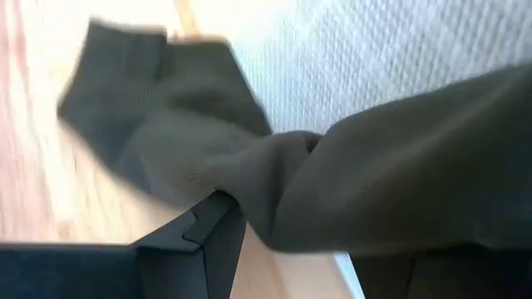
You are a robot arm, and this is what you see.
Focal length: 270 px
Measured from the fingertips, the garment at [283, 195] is 2.2 cm away.
